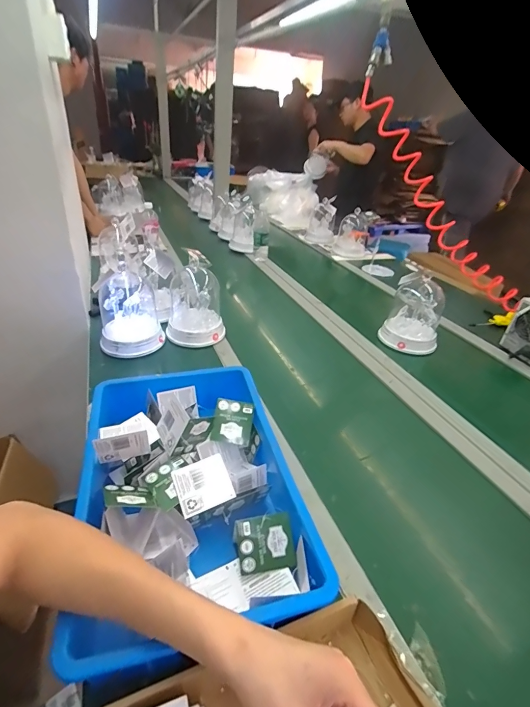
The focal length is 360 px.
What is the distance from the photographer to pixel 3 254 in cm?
91.4

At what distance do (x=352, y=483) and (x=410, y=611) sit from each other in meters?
0.191

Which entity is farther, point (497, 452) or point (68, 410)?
point (68, 410)

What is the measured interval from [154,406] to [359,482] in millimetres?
375

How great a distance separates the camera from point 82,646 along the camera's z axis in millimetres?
327

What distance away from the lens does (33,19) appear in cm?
66.6

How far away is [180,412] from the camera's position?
533 millimetres

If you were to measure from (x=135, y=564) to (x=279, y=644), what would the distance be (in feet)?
0.460

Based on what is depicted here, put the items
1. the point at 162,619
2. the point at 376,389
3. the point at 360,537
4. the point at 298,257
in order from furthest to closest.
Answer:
the point at 298,257, the point at 376,389, the point at 360,537, the point at 162,619

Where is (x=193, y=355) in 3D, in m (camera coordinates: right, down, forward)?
(-0.183, 0.002, 0.908)

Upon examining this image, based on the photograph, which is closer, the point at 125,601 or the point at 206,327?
the point at 125,601

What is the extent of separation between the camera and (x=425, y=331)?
0.989 m

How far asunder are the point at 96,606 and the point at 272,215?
88.82 inches

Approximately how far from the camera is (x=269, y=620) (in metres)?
0.355

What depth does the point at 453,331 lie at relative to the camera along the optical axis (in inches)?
43.11

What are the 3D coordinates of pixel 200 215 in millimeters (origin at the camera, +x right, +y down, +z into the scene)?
(-395, -844, 2136)

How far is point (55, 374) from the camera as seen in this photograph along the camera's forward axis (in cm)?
103.7

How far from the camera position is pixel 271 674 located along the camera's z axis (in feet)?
0.936

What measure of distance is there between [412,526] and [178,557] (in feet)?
1.145

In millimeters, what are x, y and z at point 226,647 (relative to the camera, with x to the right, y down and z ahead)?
(-32, 232, 295)

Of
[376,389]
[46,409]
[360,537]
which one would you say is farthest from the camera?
[46,409]

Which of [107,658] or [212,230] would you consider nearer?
[107,658]

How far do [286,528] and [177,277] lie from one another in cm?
65.8
